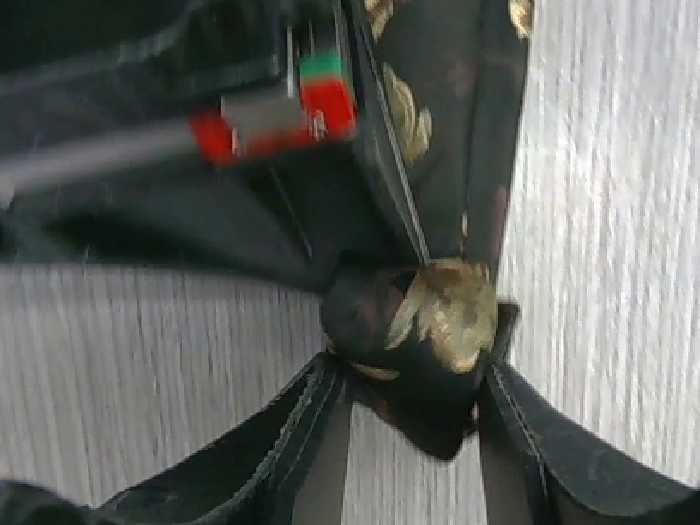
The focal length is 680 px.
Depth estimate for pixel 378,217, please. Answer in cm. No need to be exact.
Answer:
Pixel 378,217 sits about 13 centimetres away.
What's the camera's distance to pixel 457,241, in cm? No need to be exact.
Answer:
That's 17 centimetres.
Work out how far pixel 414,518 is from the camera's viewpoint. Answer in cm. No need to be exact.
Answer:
I'd say 19 centimetres.
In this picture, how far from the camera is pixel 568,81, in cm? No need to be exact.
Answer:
The depth is 17 centimetres.
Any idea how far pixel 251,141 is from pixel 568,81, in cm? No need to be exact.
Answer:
It's about 11 centimetres.
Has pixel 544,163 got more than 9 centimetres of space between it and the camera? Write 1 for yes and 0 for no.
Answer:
1
